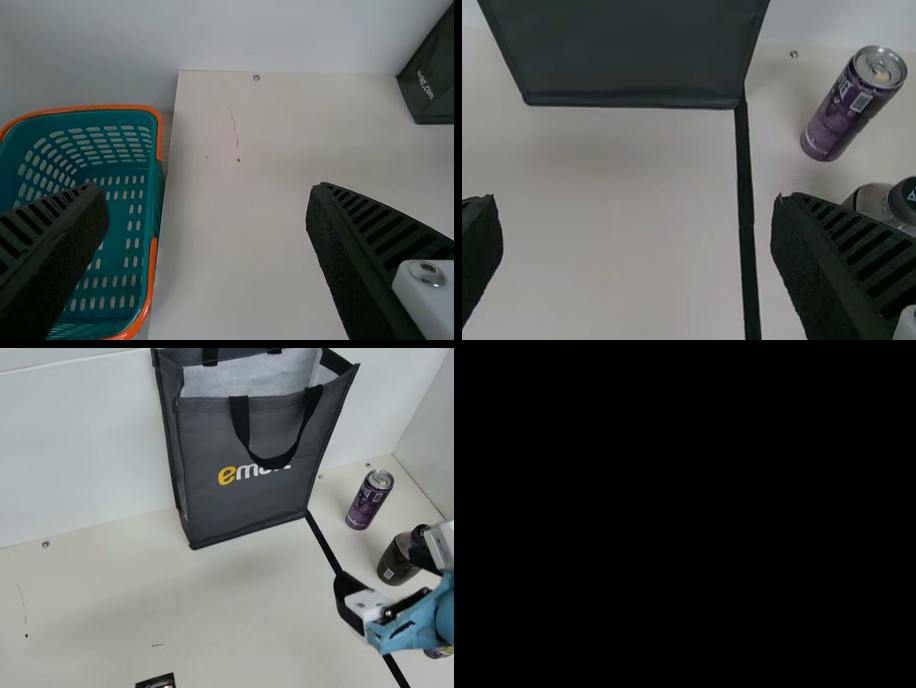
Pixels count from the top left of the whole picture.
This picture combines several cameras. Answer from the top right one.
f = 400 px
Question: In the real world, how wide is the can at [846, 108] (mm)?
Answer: 54

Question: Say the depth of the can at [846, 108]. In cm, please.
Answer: 42.4

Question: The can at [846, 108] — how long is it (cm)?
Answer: 15.7

